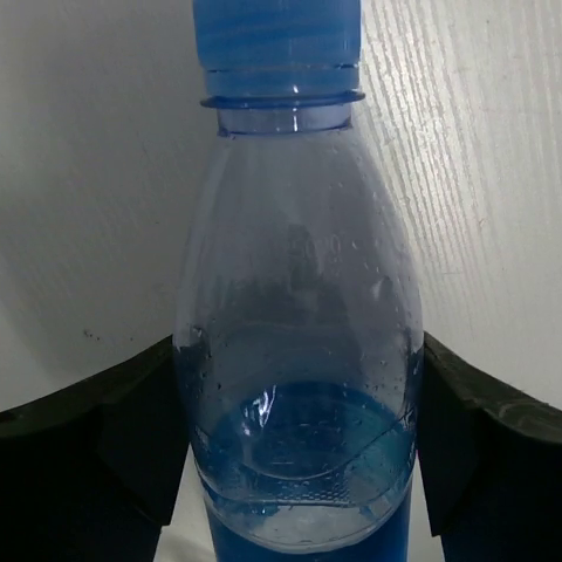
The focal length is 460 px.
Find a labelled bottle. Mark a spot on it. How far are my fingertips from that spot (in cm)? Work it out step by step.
Where the fingertips would meet: at (303, 337), depth ≈ 14.9 cm
Labelled bottle: at (299, 333), depth ≈ 12.1 cm
Ahead = object depth - fingertip depth = 12.1 - 14.9 = -2.8 cm
Right of the fingertips ≈ 0.0 cm
Down from the fingertips ≈ -0.4 cm
Straight-line distance = √(ahead² + right² + down²) = √((-2.8)² + 0.0² + (-0.4)²) = 2.8 cm
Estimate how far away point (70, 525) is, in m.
0.071
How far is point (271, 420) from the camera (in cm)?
11.6
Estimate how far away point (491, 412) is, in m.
0.079
